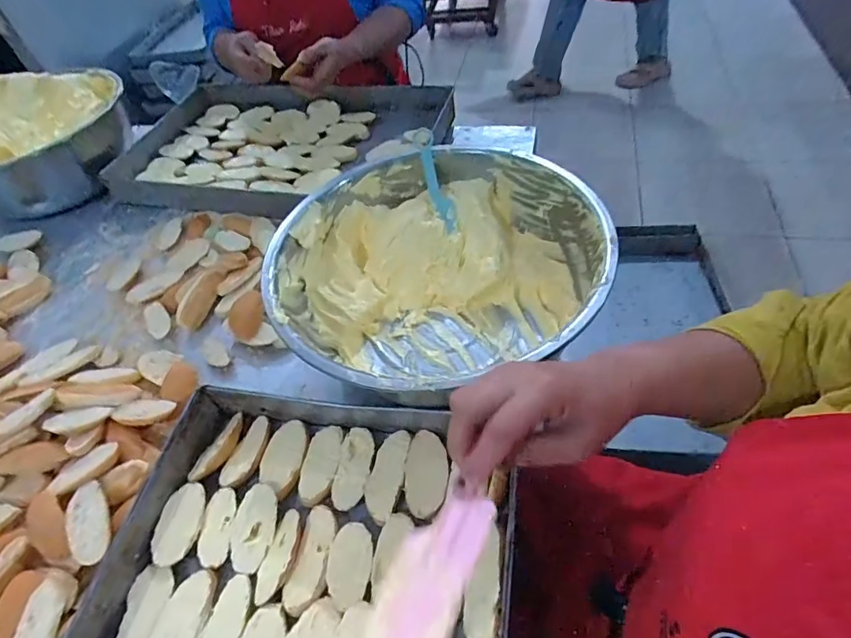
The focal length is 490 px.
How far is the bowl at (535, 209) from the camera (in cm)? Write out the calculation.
Edges: (263, 269), (616, 269)
True size ≈ 43.0 cm
Size in pixels = 616 - 263 = 353 px
Distance from the camera = focal length · true size / size in pixels = 490 · 43.0 / 353 = 59.7 cm
